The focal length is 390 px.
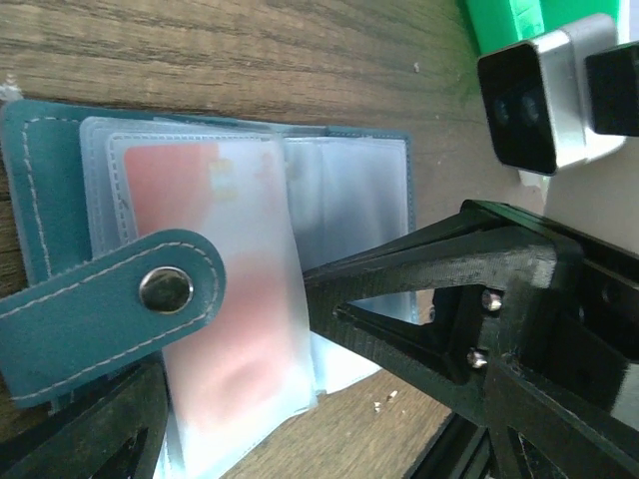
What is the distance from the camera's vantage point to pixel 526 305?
11.5 cm

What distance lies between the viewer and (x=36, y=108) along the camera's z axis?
3.28 inches

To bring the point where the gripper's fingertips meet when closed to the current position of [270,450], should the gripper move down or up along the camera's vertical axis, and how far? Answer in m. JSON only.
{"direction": "down", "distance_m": 0.041}

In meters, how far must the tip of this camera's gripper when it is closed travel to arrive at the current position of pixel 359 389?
0.097

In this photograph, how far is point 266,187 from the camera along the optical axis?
12.2 centimetres

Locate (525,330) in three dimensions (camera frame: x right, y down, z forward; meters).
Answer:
(0.061, 0.027, 0.117)

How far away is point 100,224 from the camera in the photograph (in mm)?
87

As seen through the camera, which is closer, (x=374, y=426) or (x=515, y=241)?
(x=515, y=241)

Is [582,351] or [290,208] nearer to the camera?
[582,351]

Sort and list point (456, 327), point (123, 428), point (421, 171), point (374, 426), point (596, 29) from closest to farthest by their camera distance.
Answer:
1. point (123, 428)
2. point (596, 29)
3. point (456, 327)
4. point (374, 426)
5. point (421, 171)

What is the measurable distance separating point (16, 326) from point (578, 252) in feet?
0.447

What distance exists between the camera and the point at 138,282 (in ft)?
0.243

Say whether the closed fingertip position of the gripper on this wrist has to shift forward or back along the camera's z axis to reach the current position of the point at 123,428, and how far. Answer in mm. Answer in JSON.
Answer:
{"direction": "back", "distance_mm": 20}

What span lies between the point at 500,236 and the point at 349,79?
0.096m

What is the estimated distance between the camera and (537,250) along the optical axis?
0.364ft

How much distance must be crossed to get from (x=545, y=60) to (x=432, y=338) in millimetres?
99

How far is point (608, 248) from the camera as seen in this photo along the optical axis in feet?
0.385

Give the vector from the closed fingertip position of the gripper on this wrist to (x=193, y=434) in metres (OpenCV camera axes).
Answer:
(-0.036, 0.017, 0.009)

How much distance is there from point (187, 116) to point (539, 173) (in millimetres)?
114

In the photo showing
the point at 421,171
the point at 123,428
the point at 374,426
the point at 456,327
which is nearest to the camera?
the point at 123,428

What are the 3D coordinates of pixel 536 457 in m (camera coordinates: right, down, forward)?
(0.043, 0.044, 0.078)

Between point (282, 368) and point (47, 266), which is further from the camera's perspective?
point (282, 368)

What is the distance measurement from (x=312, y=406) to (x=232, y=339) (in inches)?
1.86

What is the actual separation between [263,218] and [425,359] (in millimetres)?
73

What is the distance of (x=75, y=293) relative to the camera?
70mm

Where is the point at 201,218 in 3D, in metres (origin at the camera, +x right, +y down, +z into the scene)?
(-0.032, -0.007, 0.102)

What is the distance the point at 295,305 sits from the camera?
13.0 centimetres
